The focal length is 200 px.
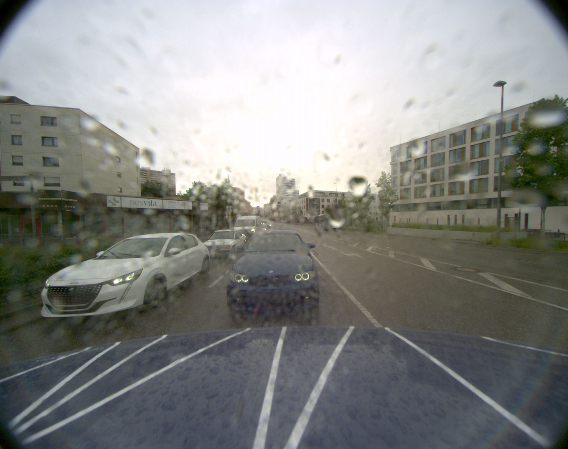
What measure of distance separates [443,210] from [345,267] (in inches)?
1848

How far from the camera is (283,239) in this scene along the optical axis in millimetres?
5002

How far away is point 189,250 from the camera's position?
587 cm

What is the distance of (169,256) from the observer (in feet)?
14.9

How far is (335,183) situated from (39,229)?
141 ft

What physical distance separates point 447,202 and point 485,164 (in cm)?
878

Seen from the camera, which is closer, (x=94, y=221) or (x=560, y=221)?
(x=94, y=221)

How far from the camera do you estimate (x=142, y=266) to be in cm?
416

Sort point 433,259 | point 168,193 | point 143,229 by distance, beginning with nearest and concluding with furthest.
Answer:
point 433,259, point 143,229, point 168,193

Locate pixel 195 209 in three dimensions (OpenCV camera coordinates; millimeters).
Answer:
(-9269, -1828, 20604)

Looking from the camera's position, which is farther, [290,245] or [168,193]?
[168,193]

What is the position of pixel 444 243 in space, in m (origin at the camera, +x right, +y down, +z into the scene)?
(11.01, 1.18, 13.82)

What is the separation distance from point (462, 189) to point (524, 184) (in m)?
36.6

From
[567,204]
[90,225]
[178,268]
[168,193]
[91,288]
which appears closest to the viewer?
[91,288]

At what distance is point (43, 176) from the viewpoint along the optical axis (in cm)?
2721

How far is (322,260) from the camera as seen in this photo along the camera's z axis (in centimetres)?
903

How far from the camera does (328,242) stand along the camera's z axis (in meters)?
16.6

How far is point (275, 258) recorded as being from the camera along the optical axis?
172 inches

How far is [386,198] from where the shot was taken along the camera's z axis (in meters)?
23.5

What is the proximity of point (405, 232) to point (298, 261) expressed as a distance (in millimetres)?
19806

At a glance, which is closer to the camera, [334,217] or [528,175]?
[528,175]

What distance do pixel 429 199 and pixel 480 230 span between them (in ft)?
118

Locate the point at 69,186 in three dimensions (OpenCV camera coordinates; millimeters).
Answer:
(-30060, -5575, 27782)
